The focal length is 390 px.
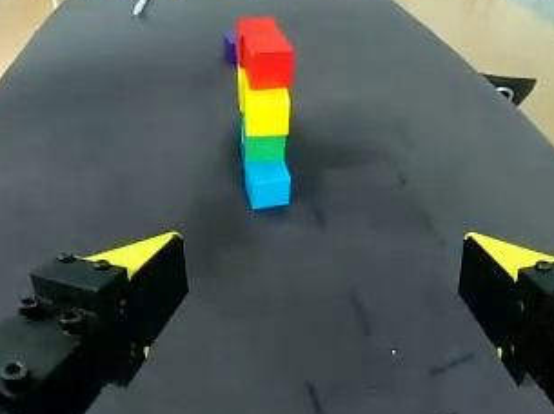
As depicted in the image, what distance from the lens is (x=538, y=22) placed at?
2809 mm

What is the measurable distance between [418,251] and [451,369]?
97 millimetres

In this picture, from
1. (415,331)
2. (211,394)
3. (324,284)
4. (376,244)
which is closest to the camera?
(211,394)

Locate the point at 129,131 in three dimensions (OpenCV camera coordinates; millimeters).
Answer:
(-149, -67, 361)

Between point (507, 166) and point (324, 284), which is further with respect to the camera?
point (507, 166)

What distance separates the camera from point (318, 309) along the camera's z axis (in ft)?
0.810

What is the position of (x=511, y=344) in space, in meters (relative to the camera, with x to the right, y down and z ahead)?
(0.054, 0.038, 0.078)

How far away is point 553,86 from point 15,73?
2.745 metres

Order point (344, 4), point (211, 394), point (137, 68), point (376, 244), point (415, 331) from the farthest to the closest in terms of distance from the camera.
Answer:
point (344, 4)
point (137, 68)
point (376, 244)
point (415, 331)
point (211, 394)

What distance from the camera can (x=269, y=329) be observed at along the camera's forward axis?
0.779ft

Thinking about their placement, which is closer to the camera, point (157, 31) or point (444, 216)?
point (444, 216)

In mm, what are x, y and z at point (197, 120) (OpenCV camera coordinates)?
(-82, -84, 376)

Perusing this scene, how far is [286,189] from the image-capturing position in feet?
0.964

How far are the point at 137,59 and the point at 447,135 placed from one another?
398mm

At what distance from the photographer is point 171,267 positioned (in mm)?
109

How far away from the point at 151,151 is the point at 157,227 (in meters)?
0.090

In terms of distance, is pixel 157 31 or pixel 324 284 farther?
pixel 157 31

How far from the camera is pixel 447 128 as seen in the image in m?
0.378

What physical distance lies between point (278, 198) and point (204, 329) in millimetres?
118

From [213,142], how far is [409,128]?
0.200 m

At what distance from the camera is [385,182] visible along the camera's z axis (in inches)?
12.77

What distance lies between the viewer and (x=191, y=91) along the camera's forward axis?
1.348 feet

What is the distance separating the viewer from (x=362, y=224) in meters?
0.295
